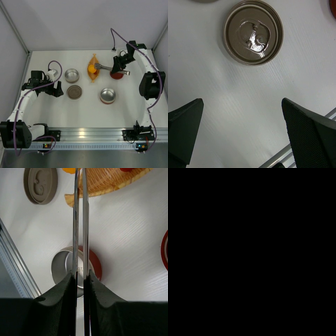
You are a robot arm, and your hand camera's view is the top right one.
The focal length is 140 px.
Sideways move to line up with the brown lid at (253,32), please. Roughly is fine.
Answer:
Right 2 cm.
distance from camera to the brown lid at (253,32)? Roughly is fine.
Answer:
26 cm.
